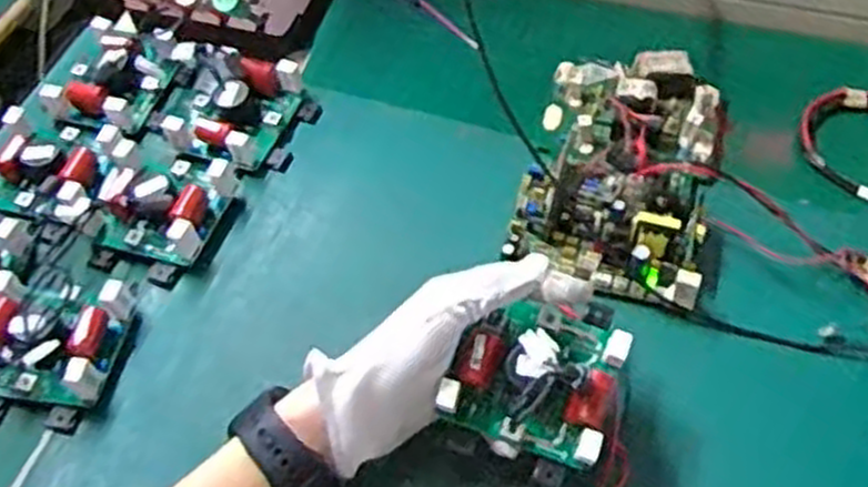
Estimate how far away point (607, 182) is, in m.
0.576
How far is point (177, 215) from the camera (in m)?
0.573
